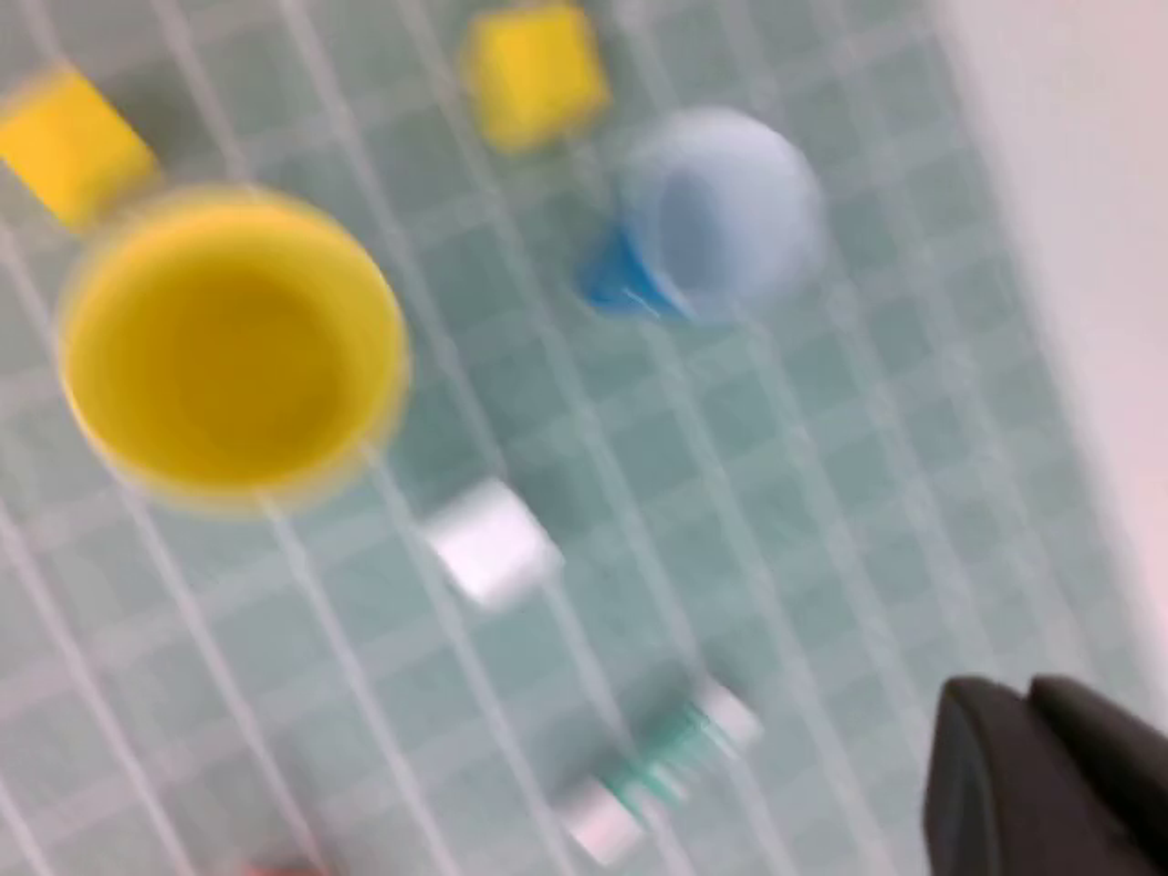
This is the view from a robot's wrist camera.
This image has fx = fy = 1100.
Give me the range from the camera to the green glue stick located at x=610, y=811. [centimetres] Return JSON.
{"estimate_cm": 43.1}
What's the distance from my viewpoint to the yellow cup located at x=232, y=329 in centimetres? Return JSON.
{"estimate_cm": 35.7}
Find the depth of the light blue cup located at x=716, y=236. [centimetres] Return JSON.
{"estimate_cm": 34.4}
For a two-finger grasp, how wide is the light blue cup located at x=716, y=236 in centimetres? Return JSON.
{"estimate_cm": 6.1}
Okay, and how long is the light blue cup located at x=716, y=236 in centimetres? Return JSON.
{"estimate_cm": 9.4}
